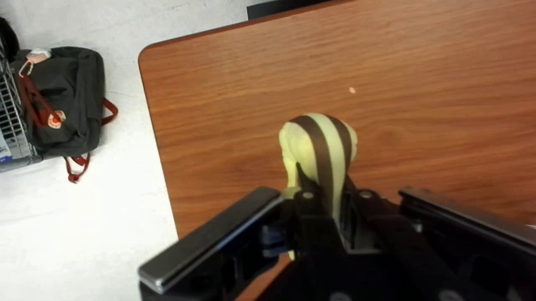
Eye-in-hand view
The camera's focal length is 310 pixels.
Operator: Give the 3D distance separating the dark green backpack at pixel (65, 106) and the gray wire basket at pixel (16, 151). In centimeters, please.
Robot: 23.9 cm
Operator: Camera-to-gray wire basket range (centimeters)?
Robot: 101.1 cm
